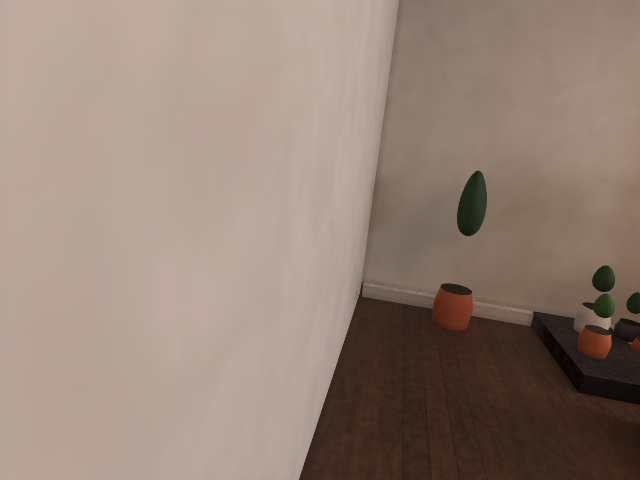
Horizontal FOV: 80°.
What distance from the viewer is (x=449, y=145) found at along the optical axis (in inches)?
135.02

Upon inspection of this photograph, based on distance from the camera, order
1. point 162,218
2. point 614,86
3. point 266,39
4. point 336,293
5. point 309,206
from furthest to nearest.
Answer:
point 614,86
point 336,293
point 309,206
point 266,39
point 162,218

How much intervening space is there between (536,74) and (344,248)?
244.4cm

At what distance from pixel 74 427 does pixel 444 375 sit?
2606 mm

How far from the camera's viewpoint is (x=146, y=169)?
37.7 cm

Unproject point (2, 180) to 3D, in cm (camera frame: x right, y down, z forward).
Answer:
(-20.1, -3.8, 24.3)

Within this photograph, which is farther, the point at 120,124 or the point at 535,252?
the point at 535,252

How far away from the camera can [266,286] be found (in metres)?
0.813

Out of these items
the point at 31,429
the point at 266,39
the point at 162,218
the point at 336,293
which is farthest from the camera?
the point at 336,293

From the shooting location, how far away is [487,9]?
10.303 ft

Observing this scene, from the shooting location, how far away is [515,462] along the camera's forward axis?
1.903 metres

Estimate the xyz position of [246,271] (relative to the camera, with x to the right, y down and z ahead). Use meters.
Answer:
(-0.132, 0.056, 0.685)

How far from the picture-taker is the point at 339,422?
2.053 metres

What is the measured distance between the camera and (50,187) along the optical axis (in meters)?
0.277

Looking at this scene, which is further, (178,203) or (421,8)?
(421,8)

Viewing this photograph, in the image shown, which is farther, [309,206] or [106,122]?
[309,206]

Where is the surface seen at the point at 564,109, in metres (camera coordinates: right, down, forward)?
(2.033, -1.085, 3.179)

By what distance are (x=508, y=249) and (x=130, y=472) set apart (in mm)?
3655

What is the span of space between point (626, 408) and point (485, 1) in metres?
3.162

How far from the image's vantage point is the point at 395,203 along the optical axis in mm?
3644

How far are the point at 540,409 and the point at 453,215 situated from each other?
5.768ft

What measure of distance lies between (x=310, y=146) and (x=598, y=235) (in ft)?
11.107

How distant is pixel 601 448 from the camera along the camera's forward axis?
6.758 feet
